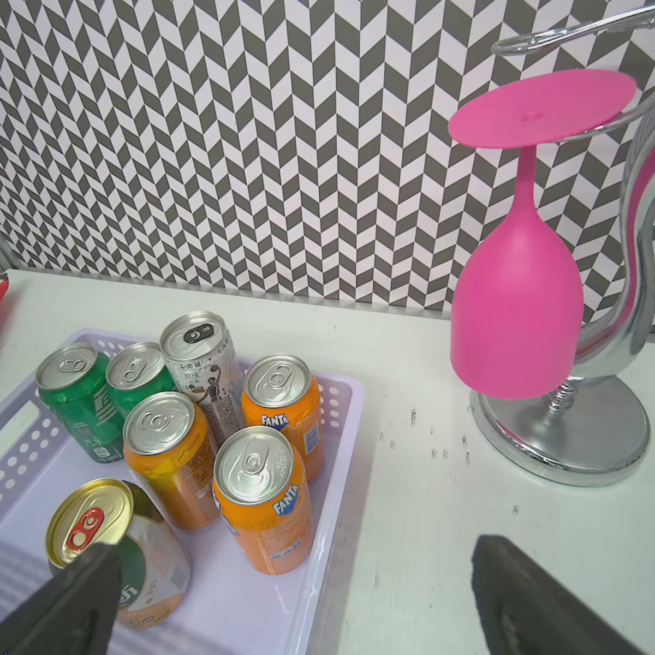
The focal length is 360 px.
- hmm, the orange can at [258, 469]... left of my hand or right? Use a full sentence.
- The orange can at [258, 469] is positioned to the gripper's left.
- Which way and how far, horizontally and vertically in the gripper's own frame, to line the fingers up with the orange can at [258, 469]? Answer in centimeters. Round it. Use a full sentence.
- To line the gripper up with the orange can at [258, 469] in its own frame, it should move 1 centimeter left and 9 centimeters down.
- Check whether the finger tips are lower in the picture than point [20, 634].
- No.
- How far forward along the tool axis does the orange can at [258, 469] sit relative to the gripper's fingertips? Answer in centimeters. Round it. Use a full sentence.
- The gripper's remaining advance to be level with the orange can at [258, 469] is 12 centimeters.
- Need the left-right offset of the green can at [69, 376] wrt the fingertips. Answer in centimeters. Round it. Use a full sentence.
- The left-right offset of the green can at [69, 376] with respect to the end effector is 18 centimeters left.
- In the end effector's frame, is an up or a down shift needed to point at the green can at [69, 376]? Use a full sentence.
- For pointing at the green can at [69, 376], the required vertical shift in the gripper's frame is down.
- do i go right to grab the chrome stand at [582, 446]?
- Yes.
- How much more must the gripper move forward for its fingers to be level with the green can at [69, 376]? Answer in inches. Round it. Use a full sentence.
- The fingertips would come level with the green can at [69, 376] after a forward move of 8 inches.
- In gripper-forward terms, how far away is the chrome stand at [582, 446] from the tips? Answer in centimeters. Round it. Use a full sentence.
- For the fingertips to be even with the chrome stand at [582, 446], the arm must advance 19 centimeters.
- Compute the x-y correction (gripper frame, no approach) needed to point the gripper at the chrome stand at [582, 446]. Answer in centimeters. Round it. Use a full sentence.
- To line the gripper up with the chrome stand at [582, 446] in its own frame, it should move 27 centimeters right and 13 centimeters down.
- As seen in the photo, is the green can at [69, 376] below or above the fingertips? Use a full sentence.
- In the photo, the green can at [69, 376] is above the fingertips.
